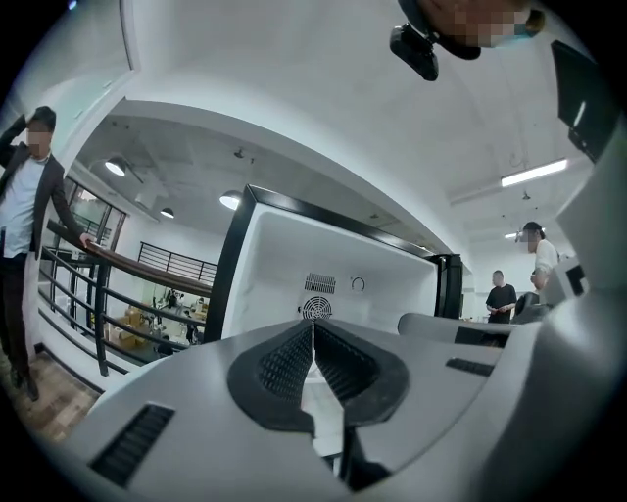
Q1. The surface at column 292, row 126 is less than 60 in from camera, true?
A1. yes

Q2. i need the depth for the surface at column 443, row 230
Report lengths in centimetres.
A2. 210.7 cm

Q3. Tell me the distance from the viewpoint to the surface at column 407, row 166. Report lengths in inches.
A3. 69.9 in

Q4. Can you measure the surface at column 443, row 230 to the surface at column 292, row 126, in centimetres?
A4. 280.6 cm

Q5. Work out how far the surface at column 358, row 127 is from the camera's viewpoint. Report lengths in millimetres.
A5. 1407 mm

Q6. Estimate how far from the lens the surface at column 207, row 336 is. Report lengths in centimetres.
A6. 13.8 cm

